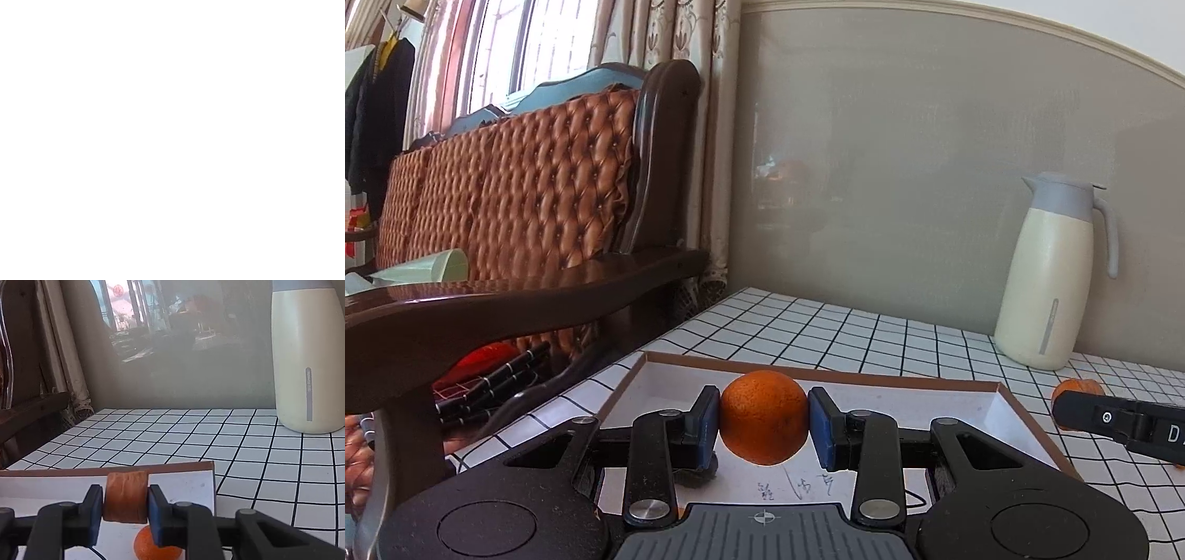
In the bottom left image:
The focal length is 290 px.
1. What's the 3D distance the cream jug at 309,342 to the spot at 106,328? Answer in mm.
480 millimetres
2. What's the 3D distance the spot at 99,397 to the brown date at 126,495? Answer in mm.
676 millimetres
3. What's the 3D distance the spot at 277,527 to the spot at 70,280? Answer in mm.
763 millimetres
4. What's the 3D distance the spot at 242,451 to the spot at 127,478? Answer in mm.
318 millimetres
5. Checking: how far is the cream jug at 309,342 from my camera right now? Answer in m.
0.381 metres
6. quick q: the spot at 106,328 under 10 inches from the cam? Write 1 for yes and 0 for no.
0
